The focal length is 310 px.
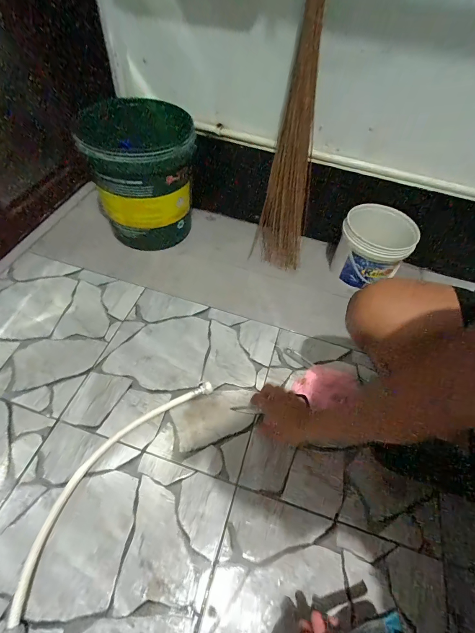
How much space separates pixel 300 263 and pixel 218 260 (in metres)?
0.265

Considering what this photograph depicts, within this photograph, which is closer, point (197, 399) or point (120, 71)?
point (197, 399)

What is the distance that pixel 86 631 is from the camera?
1.569 ft

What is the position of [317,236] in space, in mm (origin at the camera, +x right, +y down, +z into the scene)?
(267, -267, 1024)

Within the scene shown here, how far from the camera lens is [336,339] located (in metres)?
0.827

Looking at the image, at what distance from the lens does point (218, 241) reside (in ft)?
3.352

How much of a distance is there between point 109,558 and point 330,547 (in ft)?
1.296

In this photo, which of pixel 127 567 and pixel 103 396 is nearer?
pixel 127 567

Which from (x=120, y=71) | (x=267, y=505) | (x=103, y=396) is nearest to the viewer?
(x=267, y=505)

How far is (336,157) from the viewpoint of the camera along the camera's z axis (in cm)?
85.1

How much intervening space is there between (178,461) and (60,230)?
2.379 ft

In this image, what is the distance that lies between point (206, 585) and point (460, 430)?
0.562 m

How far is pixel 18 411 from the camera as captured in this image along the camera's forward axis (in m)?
0.658

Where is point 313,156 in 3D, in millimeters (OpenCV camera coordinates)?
(213, -447, 856)

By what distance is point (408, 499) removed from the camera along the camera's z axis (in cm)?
61.3

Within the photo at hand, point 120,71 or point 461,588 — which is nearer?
point 461,588

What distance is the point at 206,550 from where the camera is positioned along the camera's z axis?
21.52 inches

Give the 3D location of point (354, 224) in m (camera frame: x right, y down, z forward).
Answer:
(0.350, -0.277, 0.917)

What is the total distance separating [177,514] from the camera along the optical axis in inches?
22.65

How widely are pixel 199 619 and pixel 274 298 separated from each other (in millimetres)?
783

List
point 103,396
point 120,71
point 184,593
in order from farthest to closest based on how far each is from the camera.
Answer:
point 120,71, point 103,396, point 184,593

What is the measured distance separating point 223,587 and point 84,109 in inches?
41.44

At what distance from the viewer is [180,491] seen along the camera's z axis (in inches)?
23.39
